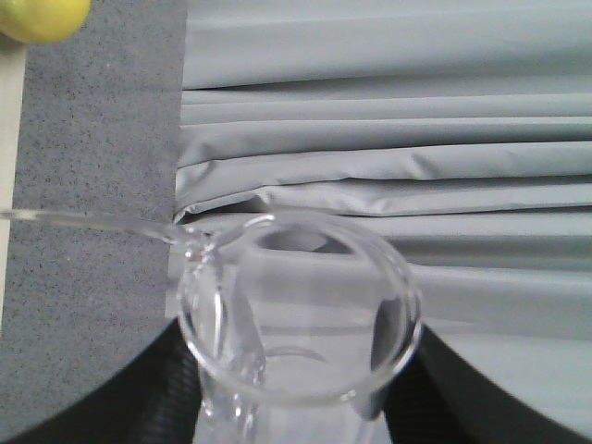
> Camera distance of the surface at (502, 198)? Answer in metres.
0.606 metres
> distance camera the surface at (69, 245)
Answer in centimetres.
43.1 centimetres
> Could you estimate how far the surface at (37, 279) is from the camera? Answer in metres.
0.388 metres
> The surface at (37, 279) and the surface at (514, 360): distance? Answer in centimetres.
60.8 centimetres
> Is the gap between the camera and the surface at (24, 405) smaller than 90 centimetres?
yes
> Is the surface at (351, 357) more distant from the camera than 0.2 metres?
no
